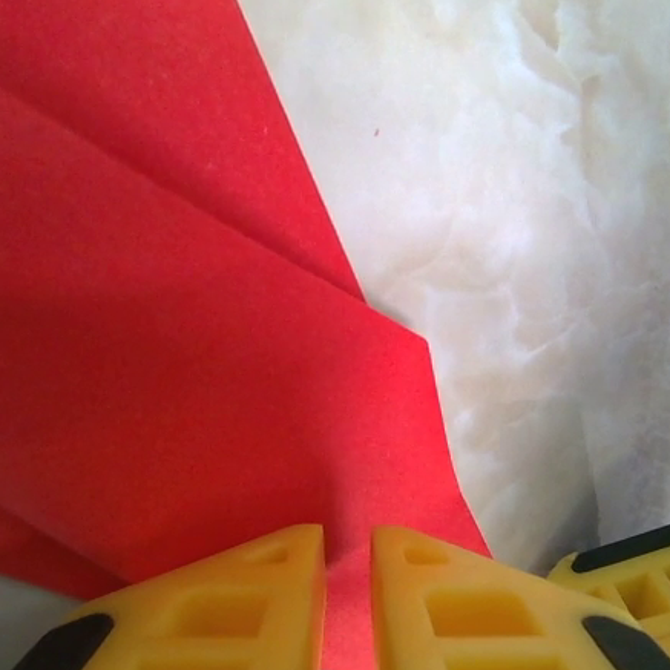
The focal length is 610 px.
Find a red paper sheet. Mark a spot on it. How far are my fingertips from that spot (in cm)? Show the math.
Where the fingertips would meet: at (348, 553), depth: about 9.4 cm
Red paper sheet: at (85, 350), depth: about 6.5 cm
Ahead = object depth - fingertip depth = 6.5 - 9.4 = -2.9 cm
Right of the fingertips: about -2.9 cm
Down from the fingertips: about -3.2 cm
Total distance = sqrt(ahead^2 + right^2 + down^2) = sqrt((-2.9)^2 + (-2.9)^2 + (-3.2)^2) = 5.2 cm
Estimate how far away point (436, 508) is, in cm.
10.8
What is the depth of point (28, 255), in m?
0.060
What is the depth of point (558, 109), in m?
0.122
